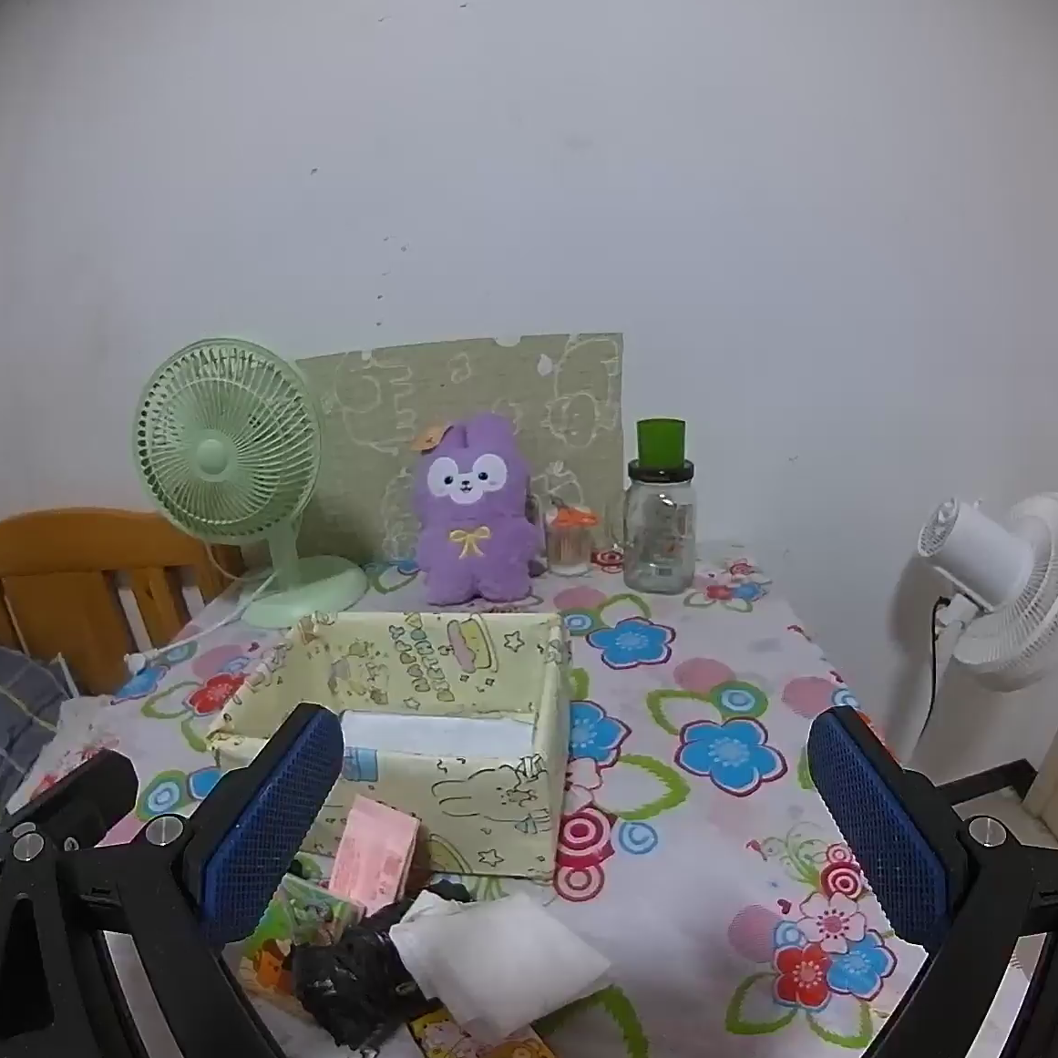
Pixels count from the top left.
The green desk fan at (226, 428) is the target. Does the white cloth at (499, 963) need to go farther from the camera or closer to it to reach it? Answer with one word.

Farther

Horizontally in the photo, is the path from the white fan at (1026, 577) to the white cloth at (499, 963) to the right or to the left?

Left

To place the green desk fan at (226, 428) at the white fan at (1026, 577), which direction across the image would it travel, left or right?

Right

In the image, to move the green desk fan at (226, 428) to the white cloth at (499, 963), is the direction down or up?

Down

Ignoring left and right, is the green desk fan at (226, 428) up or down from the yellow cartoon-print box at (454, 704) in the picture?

Up

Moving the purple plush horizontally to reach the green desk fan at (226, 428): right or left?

Left

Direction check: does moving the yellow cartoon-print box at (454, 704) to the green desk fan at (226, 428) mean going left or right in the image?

Left

